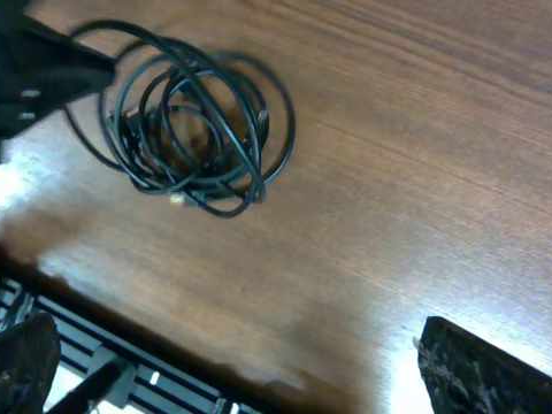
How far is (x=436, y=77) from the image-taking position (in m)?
0.309

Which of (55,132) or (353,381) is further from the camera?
(55,132)

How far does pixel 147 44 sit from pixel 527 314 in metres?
0.396

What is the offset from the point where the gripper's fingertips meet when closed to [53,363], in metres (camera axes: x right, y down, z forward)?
(-0.047, 0.005, -0.005)

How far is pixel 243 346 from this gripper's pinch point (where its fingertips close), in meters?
0.274

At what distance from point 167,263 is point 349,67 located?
9.48 inches

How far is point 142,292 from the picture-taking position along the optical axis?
0.359 meters

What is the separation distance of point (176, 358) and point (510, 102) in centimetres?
36.4

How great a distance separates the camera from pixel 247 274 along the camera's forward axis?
34.3cm

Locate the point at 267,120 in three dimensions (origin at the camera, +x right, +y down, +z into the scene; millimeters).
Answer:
(-8, -76, 328)

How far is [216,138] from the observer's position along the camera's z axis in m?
0.330

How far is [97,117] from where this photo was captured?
0.351m

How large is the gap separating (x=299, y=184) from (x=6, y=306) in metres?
0.325

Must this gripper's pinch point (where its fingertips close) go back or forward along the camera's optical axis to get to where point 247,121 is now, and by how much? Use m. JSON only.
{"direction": "forward", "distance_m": 0.210}

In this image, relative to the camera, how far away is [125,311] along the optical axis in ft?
1.194

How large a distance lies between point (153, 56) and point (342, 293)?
276 millimetres

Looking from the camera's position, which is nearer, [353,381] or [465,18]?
[465,18]

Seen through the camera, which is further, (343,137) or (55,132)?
(55,132)

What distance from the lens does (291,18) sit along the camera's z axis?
32.0cm

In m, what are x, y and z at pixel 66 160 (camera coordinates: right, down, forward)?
(-0.213, -0.047, 0.360)

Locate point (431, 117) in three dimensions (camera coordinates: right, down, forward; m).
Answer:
(0.124, -0.072, 0.311)

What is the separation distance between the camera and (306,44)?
0.320 meters

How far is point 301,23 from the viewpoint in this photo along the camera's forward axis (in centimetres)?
31.9

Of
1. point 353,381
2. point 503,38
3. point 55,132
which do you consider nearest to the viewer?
point 503,38

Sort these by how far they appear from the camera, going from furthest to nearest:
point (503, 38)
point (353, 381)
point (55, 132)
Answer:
1. point (55, 132)
2. point (353, 381)
3. point (503, 38)

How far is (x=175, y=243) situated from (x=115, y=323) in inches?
4.29

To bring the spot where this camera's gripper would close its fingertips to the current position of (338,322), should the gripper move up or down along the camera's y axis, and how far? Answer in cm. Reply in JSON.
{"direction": "down", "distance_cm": 6.7}
